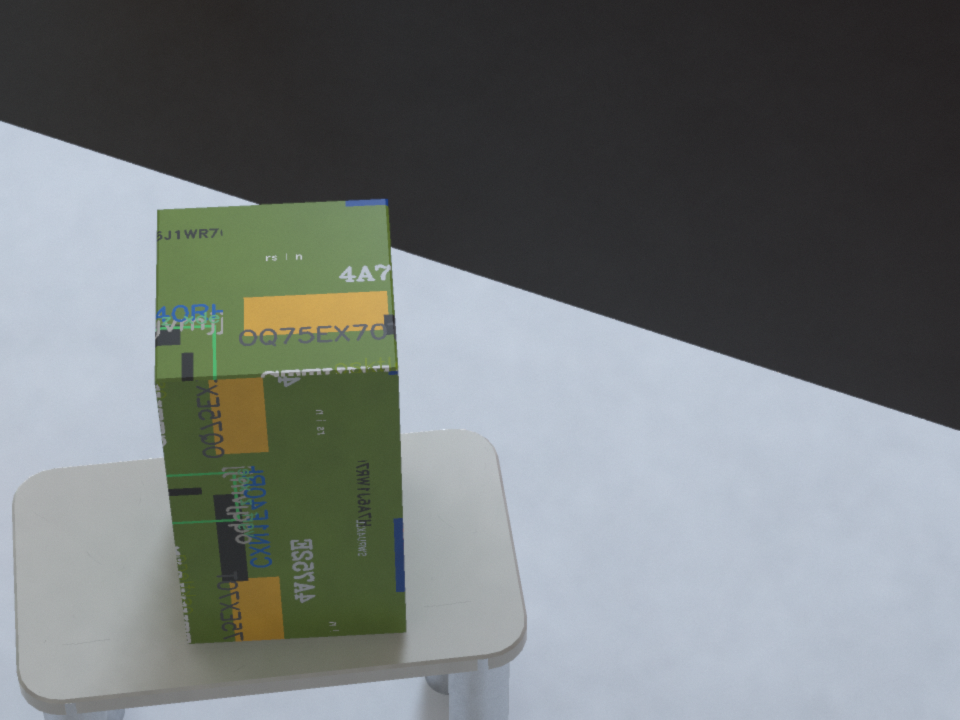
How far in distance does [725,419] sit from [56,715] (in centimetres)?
34.8

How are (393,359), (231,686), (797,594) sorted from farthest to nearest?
1. (797,594)
2. (231,686)
3. (393,359)

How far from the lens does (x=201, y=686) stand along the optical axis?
89.7 cm

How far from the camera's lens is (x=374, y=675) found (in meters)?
0.904

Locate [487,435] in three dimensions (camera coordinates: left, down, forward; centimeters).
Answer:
(-0.3, 3.0, 113.7)

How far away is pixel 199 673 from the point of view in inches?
35.44

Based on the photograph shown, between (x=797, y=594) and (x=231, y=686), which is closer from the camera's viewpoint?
(x=231, y=686)

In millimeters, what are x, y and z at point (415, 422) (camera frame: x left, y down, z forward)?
(26, 25, 1142)

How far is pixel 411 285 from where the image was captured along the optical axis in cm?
119.3

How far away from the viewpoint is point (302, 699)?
105.0 cm

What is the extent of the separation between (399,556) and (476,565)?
54 mm

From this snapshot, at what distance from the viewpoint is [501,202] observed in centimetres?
237.0

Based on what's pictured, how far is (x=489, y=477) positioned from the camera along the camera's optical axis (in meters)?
0.955

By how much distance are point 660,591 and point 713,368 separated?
11.8cm

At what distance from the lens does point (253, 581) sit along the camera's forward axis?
2.905ft

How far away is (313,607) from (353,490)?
58 millimetres

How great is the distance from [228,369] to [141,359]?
354 mm

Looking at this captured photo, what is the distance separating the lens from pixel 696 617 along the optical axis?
42.35 inches

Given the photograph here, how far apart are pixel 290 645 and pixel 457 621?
5.4 centimetres

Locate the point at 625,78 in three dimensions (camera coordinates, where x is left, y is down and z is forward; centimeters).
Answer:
(-12.7, -24.5, 247.4)

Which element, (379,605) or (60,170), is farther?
(60,170)

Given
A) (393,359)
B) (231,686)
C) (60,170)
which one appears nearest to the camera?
(393,359)

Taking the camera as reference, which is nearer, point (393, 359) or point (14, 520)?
point (393, 359)
